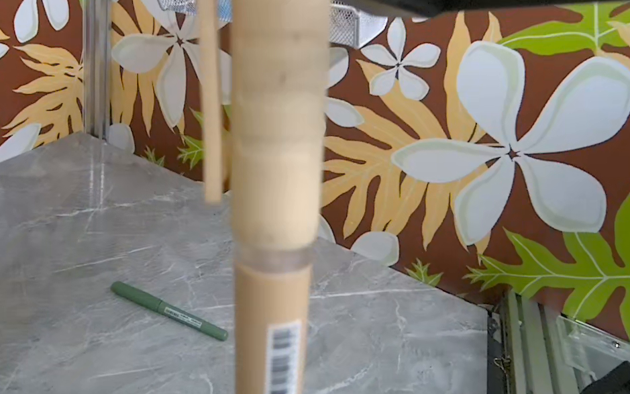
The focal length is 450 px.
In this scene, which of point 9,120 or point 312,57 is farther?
point 9,120

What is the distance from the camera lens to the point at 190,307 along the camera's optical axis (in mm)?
496

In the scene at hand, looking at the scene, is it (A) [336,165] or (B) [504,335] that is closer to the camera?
(B) [504,335]

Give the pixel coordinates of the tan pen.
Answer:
(272, 322)

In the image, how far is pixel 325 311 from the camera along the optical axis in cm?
55.3

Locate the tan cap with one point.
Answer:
(280, 70)

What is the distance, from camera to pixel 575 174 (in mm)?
595

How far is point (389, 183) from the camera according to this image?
0.675 meters

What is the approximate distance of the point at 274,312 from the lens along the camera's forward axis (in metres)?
0.063

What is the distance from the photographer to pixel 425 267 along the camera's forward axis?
2.329 ft

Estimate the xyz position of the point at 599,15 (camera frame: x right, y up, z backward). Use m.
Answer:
(0.303, 0.184, -0.526)

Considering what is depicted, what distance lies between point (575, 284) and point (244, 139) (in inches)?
27.45

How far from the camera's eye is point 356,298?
58.7cm

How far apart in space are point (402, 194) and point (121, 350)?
0.426 metres

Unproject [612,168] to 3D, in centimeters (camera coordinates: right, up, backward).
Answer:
(34.7, 3.2, -58.0)

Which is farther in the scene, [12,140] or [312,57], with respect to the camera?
[12,140]

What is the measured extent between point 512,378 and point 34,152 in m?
0.721

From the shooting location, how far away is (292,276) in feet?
0.204

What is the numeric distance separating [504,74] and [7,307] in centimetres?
60.9
